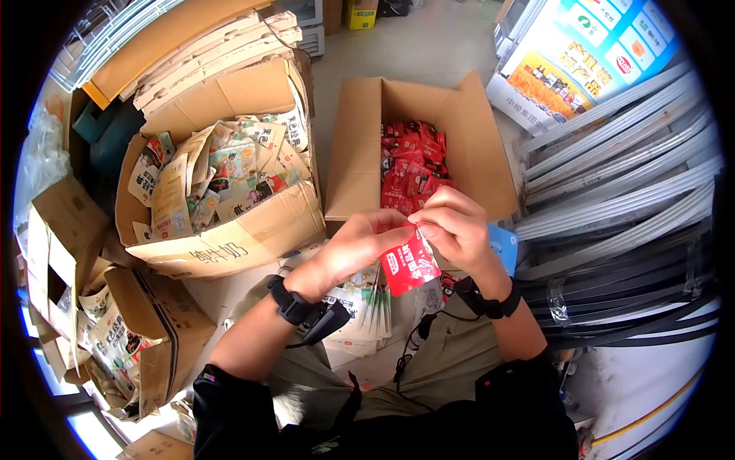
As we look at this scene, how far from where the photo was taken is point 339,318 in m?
0.288

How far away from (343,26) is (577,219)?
71.82 inches

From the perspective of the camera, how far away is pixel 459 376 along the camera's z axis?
1.196 ft

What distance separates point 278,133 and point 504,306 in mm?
778

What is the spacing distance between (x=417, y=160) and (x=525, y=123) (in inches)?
34.62

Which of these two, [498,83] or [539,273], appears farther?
[498,83]

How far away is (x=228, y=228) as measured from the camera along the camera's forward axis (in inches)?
15.50

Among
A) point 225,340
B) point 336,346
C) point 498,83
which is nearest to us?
point 225,340

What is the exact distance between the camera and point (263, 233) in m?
0.485

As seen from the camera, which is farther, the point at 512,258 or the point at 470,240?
the point at 512,258

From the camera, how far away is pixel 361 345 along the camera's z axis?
0.745m

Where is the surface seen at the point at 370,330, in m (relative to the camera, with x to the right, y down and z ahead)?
(-0.006, 0.349, 0.752)

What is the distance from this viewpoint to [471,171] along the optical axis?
2.137ft

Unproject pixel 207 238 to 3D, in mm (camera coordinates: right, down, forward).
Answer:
(-333, 21, 391)

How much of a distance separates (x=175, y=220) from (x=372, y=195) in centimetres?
57.8

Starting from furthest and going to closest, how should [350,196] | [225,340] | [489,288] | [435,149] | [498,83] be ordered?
[498,83] > [435,149] > [350,196] > [489,288] > [225,340]

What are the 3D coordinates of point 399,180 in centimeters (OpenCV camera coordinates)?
(9.2, -15.6, 76.5)

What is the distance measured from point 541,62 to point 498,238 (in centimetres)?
91.4

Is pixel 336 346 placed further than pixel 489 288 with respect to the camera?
Yes

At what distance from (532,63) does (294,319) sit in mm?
1356

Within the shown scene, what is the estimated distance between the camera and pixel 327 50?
131.4cm

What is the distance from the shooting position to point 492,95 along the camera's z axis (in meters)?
1.051

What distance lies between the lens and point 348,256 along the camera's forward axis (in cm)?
26.0
